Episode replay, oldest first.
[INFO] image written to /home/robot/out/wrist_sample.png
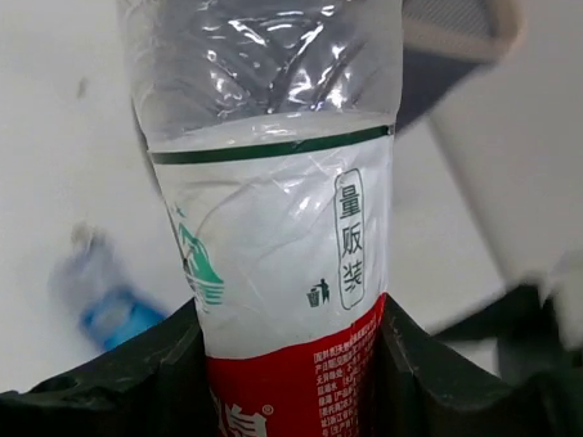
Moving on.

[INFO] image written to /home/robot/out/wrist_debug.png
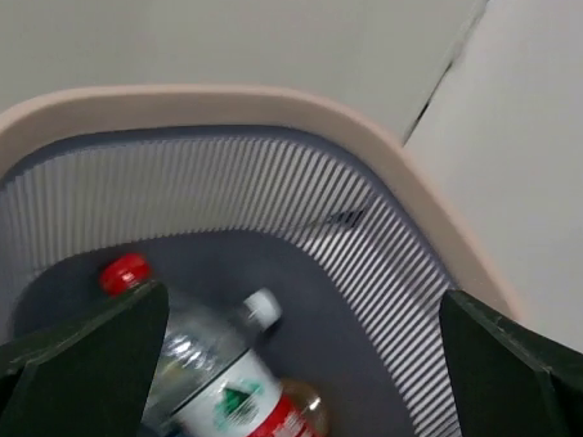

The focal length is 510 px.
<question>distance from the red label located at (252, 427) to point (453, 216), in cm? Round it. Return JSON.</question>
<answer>{"answer_cm": 18}</answer>
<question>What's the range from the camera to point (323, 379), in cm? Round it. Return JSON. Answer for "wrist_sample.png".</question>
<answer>{"answer_cm": 10}</answer>
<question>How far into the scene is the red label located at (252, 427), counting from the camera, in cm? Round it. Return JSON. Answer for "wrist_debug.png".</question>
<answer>{"answer_cm": 31}</answer>
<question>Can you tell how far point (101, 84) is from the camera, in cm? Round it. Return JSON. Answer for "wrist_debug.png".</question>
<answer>{"answer_cm": 42}</answer>
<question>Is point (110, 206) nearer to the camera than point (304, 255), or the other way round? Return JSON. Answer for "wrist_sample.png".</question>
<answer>{"answer": "point (304, 255)"}</answer>
